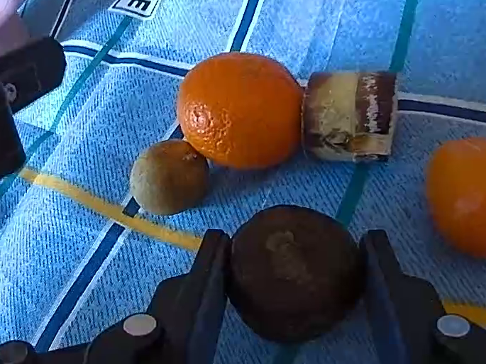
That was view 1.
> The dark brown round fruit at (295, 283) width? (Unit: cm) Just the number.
3.6
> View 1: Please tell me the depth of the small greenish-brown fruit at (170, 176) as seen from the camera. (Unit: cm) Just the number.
14.6
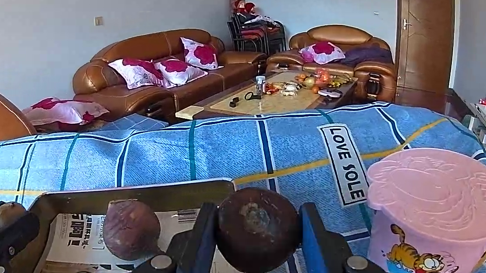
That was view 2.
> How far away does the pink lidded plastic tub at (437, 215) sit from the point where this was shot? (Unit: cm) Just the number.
12.2
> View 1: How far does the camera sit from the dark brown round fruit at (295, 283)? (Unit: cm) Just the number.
10.1
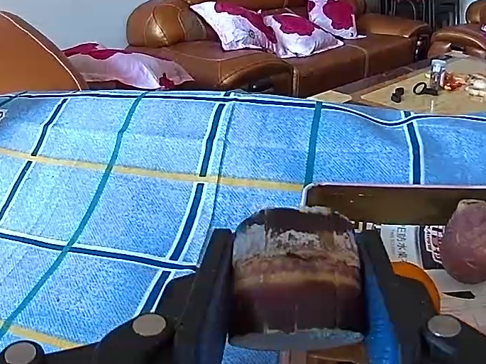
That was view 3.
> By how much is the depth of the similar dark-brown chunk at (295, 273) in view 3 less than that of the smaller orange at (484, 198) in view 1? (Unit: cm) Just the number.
2.2
